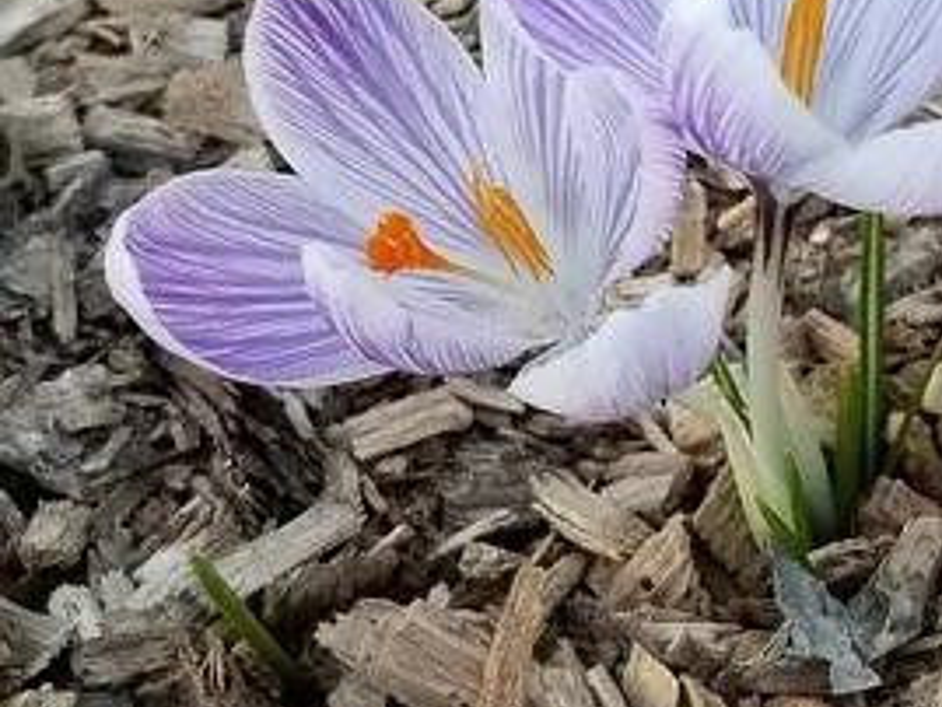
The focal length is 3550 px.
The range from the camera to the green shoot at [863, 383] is 41 centimeters.
